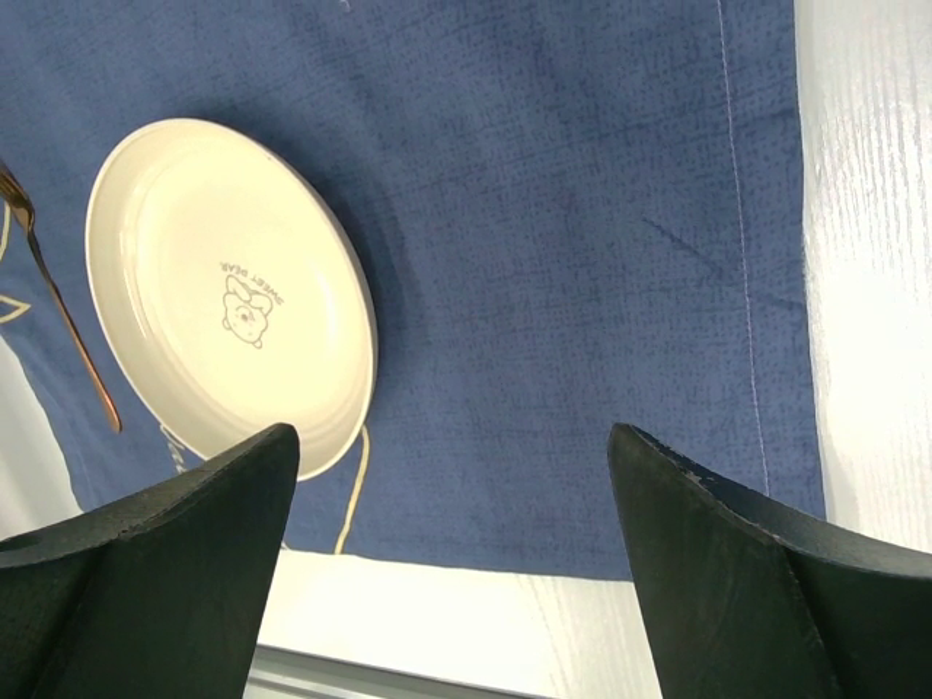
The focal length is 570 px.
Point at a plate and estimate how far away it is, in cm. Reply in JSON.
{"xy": [230, 291], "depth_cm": 32.1}
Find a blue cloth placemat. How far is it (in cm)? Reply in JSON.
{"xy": [561, 181], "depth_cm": 22.8}
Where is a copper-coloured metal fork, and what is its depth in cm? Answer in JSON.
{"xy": [10, 190], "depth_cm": 37.8}
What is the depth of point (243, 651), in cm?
11.2
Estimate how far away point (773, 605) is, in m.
0.072
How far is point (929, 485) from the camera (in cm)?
21.2
